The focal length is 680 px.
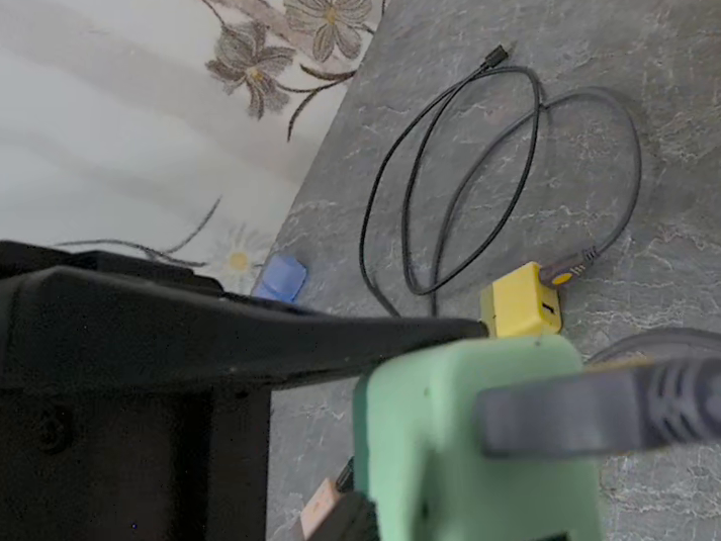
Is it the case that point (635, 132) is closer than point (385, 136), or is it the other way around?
point (635, 132)

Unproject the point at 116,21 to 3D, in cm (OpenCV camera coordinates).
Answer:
(-22.8, -23.1, 73.1)

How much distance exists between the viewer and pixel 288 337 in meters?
0.129

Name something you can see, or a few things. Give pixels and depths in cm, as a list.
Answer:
- small yellow charger [521, 299]: 41.2 cm

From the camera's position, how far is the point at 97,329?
13.8cm

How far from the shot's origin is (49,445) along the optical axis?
0.148 m

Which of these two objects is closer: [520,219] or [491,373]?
[491,373]

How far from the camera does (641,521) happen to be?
333 millimetres

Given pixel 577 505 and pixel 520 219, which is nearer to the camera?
pixel 577 505

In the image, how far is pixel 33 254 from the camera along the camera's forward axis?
0.160 m

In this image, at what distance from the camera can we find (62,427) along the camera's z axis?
0.150 m

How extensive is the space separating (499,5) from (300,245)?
301 millimetres

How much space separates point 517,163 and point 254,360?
1.301 ft

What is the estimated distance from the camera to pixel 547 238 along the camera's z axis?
44.5cm

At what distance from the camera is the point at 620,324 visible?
14.78 inches

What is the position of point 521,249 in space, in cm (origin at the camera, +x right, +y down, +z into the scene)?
(11.1, -1.3, 46.2)

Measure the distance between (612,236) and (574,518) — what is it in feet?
1.052

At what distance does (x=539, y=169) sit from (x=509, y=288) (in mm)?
99
